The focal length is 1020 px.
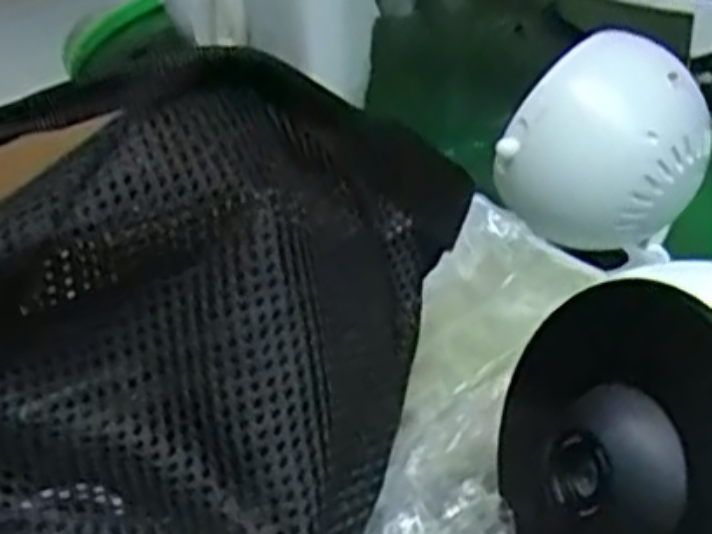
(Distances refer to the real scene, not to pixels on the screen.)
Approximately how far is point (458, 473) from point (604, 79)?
10.73 inches

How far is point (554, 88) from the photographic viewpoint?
1.631ft

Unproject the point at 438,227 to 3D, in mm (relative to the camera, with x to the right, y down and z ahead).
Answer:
(30, -14, 367)

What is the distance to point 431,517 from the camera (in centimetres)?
29.1

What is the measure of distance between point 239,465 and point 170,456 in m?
0.017

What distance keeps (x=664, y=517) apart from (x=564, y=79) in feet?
0.995

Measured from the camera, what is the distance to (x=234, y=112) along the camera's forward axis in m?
0.277

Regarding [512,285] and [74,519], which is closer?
[74,519]

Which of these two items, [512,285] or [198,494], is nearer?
[198,494]

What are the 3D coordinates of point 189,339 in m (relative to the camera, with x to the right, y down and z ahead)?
(-0.041, 0.018, 0.250)

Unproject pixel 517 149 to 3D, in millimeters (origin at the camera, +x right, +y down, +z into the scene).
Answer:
(79, -57, 498)

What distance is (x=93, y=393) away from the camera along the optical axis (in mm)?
247

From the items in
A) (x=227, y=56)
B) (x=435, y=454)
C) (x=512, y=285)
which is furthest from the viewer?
(x=512, y=285)

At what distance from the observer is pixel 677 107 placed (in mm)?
482

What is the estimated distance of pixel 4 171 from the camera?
0.910 feet

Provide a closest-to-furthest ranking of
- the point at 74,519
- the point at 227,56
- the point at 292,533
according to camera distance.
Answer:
the point at 74,519 → the point at 292,533 → the point at 227,56

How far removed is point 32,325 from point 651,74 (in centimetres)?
36.0

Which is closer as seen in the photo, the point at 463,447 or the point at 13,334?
the point at 13,334

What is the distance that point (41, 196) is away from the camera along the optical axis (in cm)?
24.6

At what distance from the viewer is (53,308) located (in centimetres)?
24.5

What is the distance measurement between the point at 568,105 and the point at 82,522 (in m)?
0.357

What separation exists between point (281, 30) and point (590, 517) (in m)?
0.346

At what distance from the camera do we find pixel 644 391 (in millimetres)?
248
